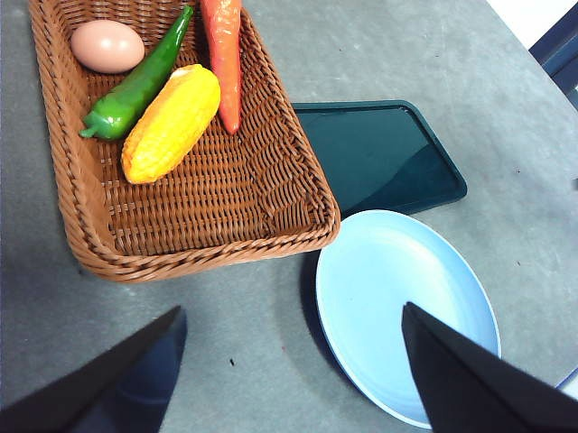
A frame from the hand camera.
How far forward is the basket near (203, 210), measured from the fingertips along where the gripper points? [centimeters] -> 22 centimeters
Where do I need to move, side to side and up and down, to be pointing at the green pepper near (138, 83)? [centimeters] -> 13 centimeters to the left, 6 centimeters up
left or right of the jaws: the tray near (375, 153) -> right
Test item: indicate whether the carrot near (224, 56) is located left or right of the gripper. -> left
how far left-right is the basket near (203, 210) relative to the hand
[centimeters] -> 8 centimeters to the left
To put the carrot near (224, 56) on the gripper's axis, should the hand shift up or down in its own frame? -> up
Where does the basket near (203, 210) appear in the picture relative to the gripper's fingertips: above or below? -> above
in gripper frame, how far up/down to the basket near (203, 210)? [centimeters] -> 5 centimeters down
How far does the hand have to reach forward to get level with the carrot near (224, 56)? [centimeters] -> 31 centimeters
